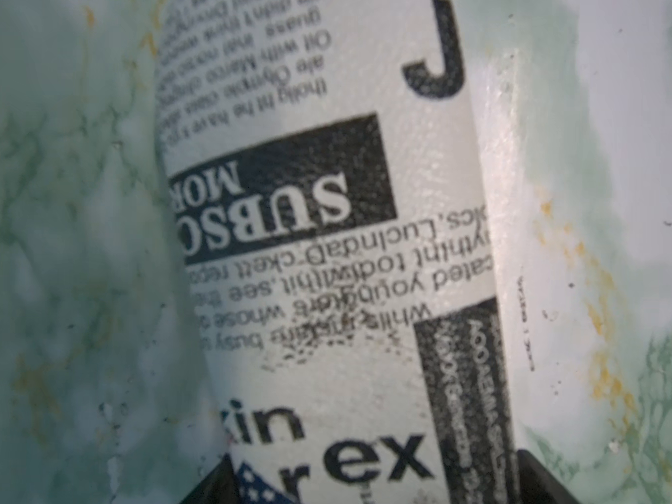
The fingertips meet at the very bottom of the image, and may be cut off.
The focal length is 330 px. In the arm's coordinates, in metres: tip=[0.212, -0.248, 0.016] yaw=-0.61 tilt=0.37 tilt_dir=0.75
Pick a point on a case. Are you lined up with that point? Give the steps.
Case: pixel (335, 257)
Where the gripper would land: (374, 467)
Offset right in the picture ≈ -0.009 m
Offset up in the picture ≈ 0.057 m
Picture right, in the arm's axes = (cos(yaw), sin(yaw)) = (cos(-0.61), sin(-0.61)) = (0.820, -0.573)
Picture up, in the arm's axes = (-sin(yaw), cos(yaw)) = (0.573, 0.820)
Move = offset right × picture right + offset up × picture up = -0.009 × (0.820, -0.573) + 0.057 × (0.573, 0.820) = (0.025, 0.052) m
New position = tip + move = (0.212, -0.248) + (0.025, 0.052) = (0.237, -0.196) m
Length of the move = √(0.025² + 0.052²) = 0.058 m
Lined up (within 0.02 m)? 0.058 ≥ 0.02, so no
